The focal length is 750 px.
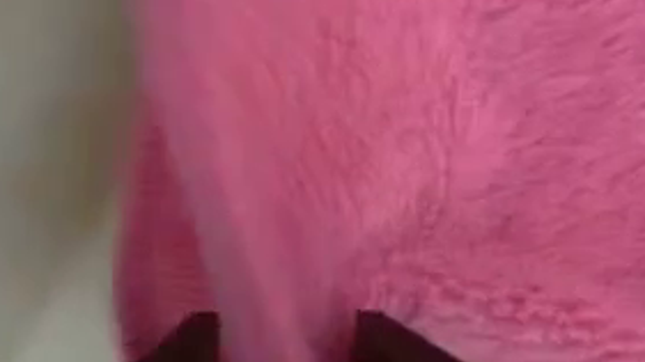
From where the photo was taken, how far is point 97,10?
0.11 metres

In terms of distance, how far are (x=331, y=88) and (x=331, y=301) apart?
0.106 feet

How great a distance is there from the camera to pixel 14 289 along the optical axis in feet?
0.39

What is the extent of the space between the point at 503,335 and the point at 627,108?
0.132 ft

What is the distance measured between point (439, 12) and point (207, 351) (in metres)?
0.06

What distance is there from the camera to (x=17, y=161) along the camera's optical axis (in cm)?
11.5

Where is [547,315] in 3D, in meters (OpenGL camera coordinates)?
(0.036, -0.022, -0.124)

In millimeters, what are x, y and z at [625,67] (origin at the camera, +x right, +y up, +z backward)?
(46, 17, -122)

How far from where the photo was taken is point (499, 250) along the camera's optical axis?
0.399ft

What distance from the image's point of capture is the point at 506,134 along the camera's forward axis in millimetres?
119

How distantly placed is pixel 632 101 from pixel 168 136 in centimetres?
7.2

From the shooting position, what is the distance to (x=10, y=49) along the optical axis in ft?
0.36

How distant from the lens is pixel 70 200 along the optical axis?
11.8 cm

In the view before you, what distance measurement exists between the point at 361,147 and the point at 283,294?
25 millimetres

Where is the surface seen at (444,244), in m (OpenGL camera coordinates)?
(0.018, -0.010, -0.119)

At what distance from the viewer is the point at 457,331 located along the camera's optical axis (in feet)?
0.40

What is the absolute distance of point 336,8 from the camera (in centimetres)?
11.0

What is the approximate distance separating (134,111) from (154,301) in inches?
1.20
